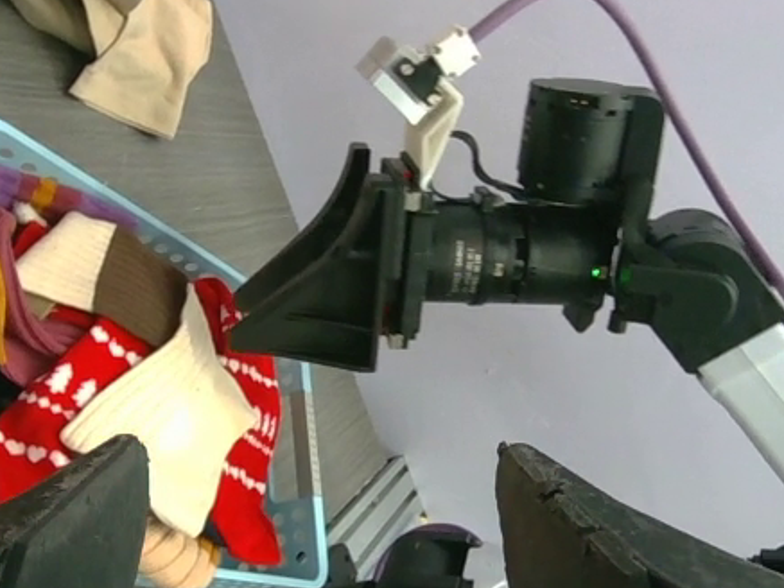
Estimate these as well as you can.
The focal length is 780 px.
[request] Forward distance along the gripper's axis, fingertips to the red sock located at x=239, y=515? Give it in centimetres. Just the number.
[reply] 12.9
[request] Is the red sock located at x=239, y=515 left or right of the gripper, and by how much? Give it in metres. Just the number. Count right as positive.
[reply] -0.049
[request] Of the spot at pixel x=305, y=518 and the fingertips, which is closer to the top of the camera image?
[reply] the fingertips
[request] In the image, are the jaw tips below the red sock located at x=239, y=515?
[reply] no
